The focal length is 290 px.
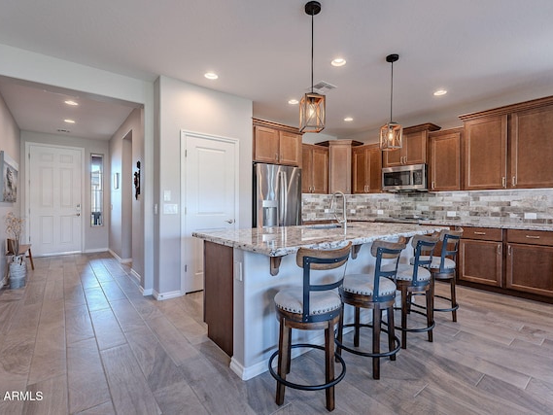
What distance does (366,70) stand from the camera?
11.0 ft

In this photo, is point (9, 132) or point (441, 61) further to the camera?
point (9, 132)

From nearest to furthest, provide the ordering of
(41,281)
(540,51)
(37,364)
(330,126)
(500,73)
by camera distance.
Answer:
1. (37,364)
2. (540,51)
3. (500,73)
4. (41,281)
5. (330,126)

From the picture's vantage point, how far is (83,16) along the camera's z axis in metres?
2.46

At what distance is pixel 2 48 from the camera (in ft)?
9.61

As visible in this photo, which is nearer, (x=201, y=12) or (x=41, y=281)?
(x=201, y=12)

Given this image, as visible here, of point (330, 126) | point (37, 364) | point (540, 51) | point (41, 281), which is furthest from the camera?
point (330, 126)

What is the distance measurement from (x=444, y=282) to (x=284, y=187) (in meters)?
2.86

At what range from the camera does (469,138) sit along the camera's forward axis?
4.20 m

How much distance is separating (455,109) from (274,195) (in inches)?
131

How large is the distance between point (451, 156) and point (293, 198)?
8.56ft

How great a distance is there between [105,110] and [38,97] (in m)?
0.83

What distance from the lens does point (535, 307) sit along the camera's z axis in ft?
10.7

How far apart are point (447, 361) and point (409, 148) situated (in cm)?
374

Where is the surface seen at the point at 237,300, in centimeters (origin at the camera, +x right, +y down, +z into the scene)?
(-27, 65, 202)

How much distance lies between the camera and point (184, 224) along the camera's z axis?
377 centimetres

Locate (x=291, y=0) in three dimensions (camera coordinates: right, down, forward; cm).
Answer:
(11, -160, 221)

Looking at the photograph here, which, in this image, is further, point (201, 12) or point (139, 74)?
point (139, 74)

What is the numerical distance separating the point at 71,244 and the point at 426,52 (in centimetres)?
769

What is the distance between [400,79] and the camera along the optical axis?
358 centimetres

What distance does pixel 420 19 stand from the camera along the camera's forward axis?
2408 mm

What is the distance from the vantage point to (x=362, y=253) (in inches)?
111

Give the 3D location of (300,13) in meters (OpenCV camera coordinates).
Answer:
(0.20, -1.60, 2.36)
